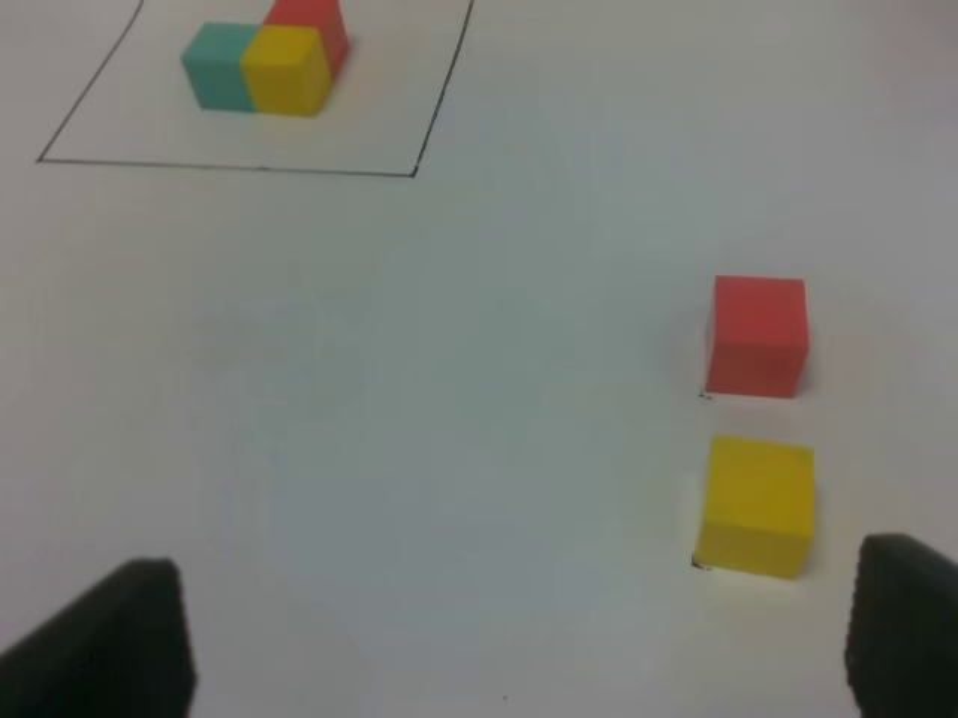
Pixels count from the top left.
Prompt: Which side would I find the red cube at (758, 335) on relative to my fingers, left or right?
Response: right

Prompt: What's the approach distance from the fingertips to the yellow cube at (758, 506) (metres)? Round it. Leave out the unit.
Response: 0.20

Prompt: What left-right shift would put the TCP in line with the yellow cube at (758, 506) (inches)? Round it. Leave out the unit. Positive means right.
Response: 4

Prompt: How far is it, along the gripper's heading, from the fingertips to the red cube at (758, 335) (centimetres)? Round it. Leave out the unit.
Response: 27

